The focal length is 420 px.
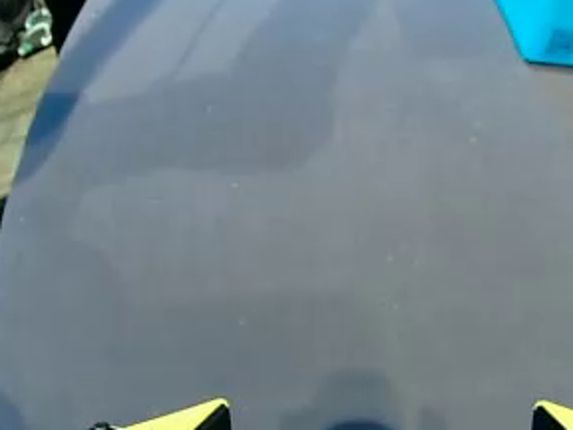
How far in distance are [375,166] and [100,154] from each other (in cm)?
30.6

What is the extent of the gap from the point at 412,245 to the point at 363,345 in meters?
0.10

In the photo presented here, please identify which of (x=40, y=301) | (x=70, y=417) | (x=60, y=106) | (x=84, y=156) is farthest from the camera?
(x=60, y=106)

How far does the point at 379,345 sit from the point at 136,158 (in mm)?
312

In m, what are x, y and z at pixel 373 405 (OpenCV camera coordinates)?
(0.062, 0.146, 0.294)

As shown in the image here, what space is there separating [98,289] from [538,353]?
1.319 ft

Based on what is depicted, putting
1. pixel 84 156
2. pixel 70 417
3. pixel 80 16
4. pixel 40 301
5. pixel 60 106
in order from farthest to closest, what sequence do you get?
pixel 80 16 > pixel 60 106 > pixel 84 156 > pixel 40 301 > pixel 70 417

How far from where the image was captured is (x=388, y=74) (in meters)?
0.43

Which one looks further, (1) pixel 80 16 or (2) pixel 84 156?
(1) pixel 80 16

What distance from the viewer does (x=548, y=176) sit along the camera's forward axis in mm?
351

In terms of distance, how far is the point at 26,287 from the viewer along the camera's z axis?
393 mm

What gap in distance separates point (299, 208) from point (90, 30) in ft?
1.58

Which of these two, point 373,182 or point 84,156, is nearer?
point 373,182

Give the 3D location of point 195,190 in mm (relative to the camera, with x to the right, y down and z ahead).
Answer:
(-89, -25, 403)

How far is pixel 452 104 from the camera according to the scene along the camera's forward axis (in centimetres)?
40.2

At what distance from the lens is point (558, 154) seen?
0.36 m

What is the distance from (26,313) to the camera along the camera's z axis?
0.38 m

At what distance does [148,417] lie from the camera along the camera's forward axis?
12.56 inches

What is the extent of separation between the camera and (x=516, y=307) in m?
0.30

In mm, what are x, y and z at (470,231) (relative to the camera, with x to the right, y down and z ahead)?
(159, 13, 340)

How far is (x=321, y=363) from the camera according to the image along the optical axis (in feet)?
1.03

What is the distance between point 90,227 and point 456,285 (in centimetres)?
36.1
